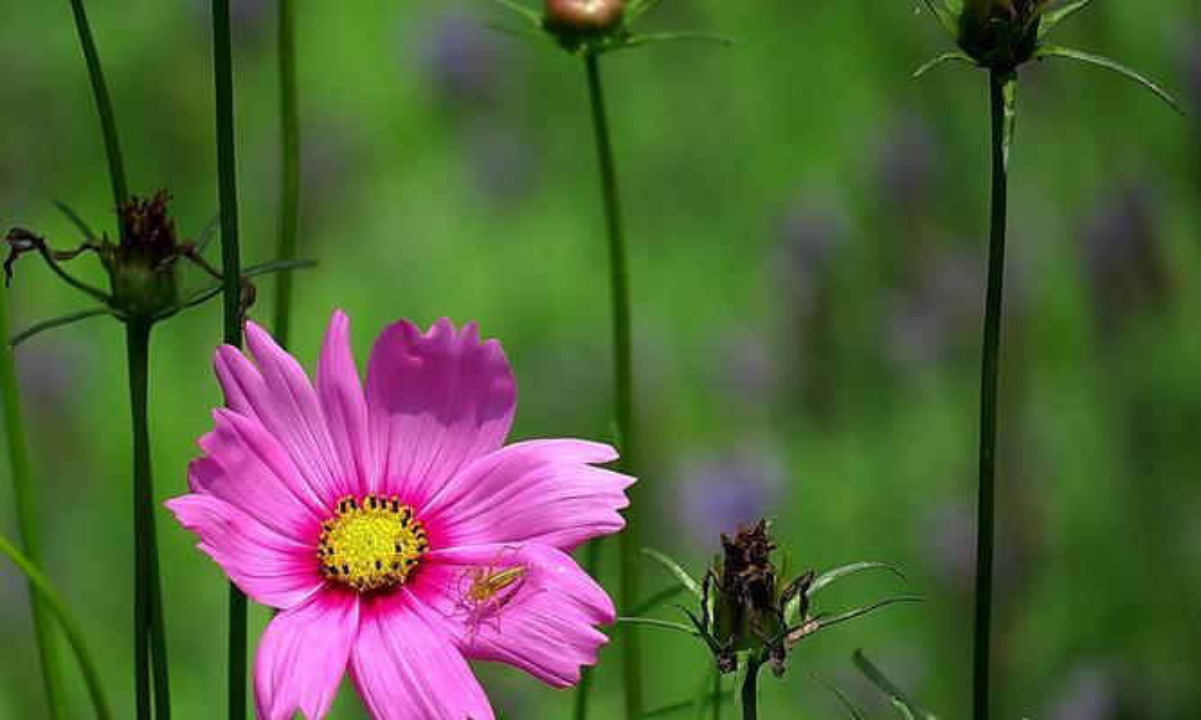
Lengthwise, the pink petal at [530, 497] comes in at around 1.2 in.
Measured across, the pink petal at [530, 497] comes to 0.5 in.
In real life, the spent flower head at [753, 600] is about 1.5 in long.
The spent flower head at [753, 600] and the pink petal at [530, 497] sit about 1.5 in from each other.
The real-world width of the flower disc florets is close to 0.6 in.
